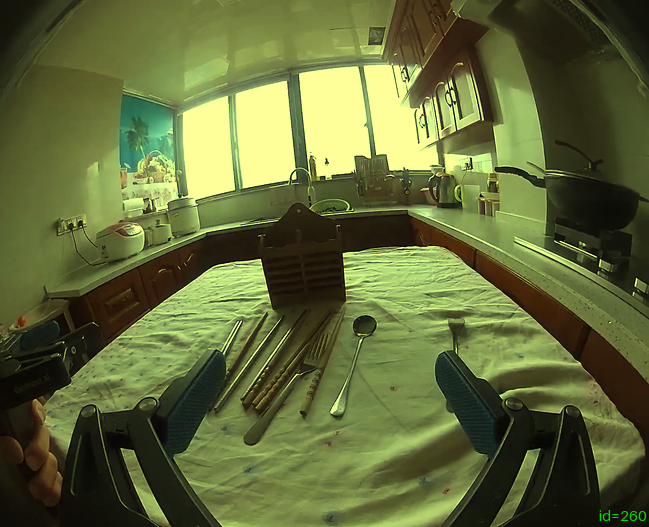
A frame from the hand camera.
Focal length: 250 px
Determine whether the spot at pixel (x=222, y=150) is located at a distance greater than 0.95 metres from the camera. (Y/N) Y
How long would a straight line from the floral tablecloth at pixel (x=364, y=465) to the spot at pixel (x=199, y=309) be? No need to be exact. 0.5 metres
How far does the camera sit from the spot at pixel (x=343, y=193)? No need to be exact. 2.0 metres
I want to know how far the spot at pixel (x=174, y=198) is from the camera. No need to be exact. 2.1 metres
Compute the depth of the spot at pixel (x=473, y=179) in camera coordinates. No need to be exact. 1.5 metres
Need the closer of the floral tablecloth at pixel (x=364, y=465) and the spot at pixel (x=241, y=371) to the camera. the floral tablecloth at pixel (x=364, y=465)
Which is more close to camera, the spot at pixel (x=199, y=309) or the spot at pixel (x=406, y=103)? the spot at pixel (x=199, y=309)
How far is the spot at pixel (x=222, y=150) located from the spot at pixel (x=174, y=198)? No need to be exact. 0.7 metres
